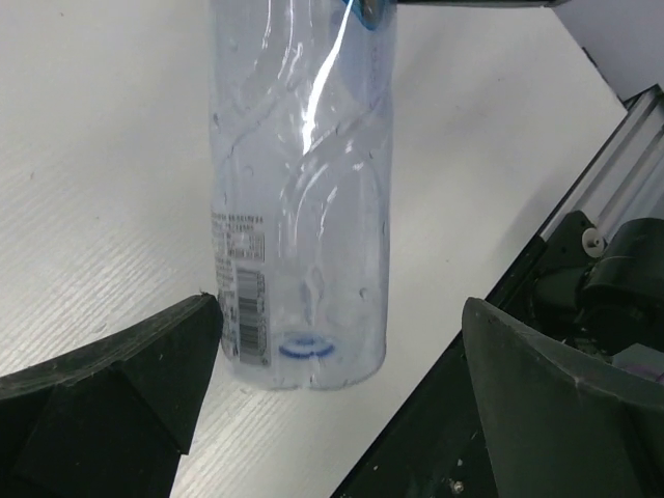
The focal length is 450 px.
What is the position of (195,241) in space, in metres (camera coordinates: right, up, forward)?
(-0.097, 0.005, 0.327)

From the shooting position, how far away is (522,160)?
1.424 feet

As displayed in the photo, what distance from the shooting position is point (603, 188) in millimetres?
466

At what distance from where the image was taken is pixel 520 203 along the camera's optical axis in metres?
0.426

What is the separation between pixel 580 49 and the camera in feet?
1.582

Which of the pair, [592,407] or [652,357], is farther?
[652,357]

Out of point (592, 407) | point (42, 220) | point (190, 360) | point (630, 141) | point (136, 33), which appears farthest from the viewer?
point (630, 141)

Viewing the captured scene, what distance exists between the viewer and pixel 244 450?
0.318 meters

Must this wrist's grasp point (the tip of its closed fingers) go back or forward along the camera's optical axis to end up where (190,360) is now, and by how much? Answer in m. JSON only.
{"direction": "back", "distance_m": 0.025}

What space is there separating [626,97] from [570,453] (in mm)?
594

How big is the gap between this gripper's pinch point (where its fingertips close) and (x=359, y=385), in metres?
0.221

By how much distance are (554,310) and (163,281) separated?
315 millimetres

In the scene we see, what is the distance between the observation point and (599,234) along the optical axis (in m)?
0.443

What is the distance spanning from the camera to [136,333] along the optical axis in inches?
4.23

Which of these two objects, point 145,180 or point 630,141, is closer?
point 145,180

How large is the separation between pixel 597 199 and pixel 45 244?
495 millimetres

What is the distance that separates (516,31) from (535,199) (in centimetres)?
17.7

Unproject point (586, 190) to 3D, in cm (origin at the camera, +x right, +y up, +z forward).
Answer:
(26.7, 6.1, 45.7)

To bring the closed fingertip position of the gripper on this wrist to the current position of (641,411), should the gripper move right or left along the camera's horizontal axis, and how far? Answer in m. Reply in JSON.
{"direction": "right", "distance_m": 0.038}

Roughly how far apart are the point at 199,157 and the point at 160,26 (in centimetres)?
10.2

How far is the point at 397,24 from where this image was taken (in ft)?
1.332

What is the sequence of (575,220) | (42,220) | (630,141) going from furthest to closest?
(630,141) > (575,220) > (42,220)

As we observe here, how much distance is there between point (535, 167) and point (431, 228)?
0.141 m

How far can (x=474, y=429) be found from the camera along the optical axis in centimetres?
37.6

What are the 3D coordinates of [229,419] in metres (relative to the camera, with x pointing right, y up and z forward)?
(-0.072, -0.120, 0.318)

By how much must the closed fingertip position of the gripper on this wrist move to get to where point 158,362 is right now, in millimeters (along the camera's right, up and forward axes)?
(-43, -8, -44)

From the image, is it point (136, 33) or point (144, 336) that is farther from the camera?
point (136, 33)
